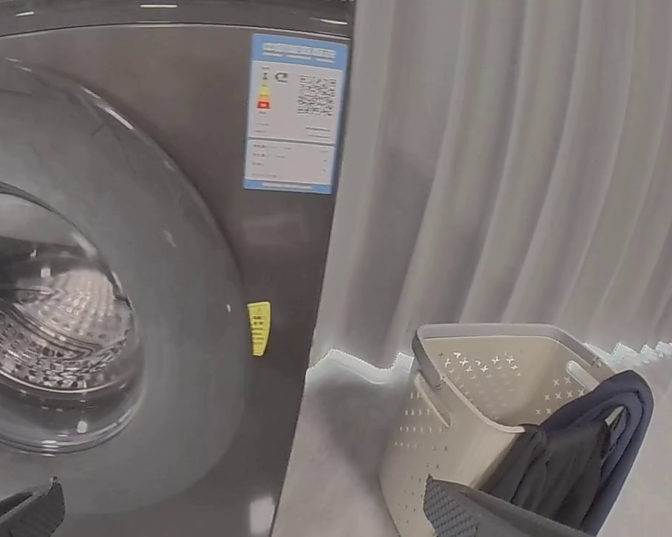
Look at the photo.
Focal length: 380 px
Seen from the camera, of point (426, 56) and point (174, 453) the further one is point (426, 56).
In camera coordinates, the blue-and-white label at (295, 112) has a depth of 26.8 centimetres.
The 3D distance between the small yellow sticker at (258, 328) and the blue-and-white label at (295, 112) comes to 18.2 centimetres.
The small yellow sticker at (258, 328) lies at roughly 32.9 centimetres from the camera.
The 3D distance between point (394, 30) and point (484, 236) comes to 55.6 centimetres.
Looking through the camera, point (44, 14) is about 18.5 centimetres away.
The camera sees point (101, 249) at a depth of 25.7 centimetres.
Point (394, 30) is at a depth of 84.5 centimetres.
